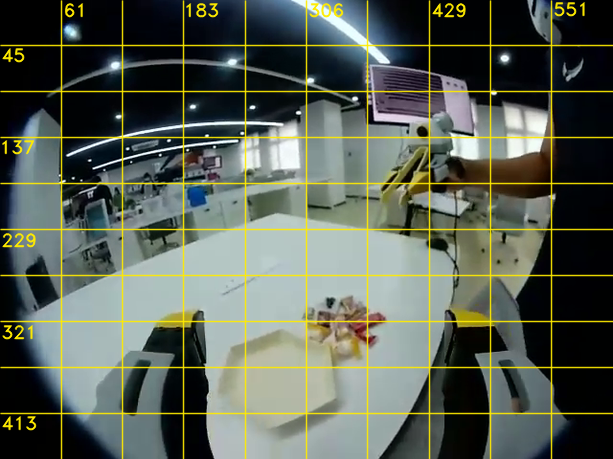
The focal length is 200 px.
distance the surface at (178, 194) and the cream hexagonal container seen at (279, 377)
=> 99.4 inches
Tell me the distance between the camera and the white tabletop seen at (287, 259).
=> 30.5 inches
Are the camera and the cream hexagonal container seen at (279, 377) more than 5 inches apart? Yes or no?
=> Yes
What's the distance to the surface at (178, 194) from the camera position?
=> 80.0 inches
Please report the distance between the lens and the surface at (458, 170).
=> 11.6 inches
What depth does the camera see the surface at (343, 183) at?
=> 192.8 inches
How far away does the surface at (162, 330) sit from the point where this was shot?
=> 2.6 inches
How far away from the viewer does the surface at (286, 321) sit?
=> 17.7 inches
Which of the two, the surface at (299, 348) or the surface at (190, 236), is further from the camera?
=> The surface at (190, 236)
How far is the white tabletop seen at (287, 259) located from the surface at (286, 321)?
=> 13.6 inches
